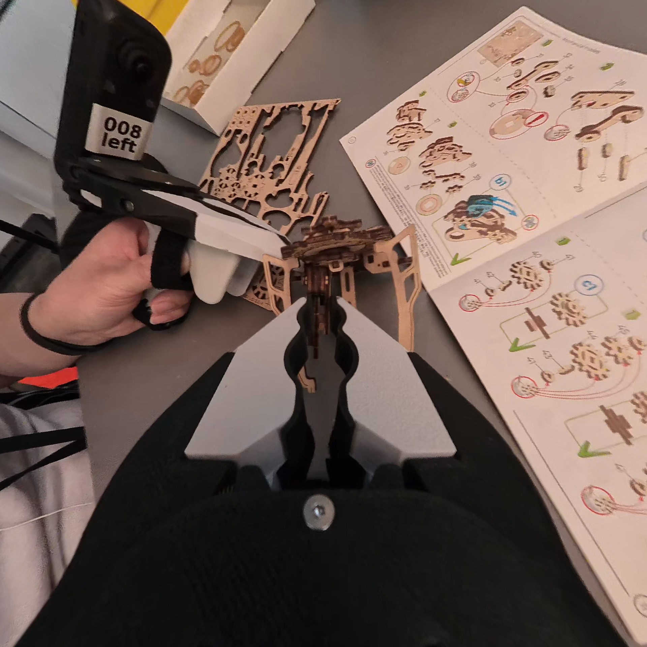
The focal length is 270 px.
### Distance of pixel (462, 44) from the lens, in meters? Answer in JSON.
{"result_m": 0.193}

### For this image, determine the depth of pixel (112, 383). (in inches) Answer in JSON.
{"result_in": 10.3}

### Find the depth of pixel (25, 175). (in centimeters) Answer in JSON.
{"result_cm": 180.2}

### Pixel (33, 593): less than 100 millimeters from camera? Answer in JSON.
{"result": false}

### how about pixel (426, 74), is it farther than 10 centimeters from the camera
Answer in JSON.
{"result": true}

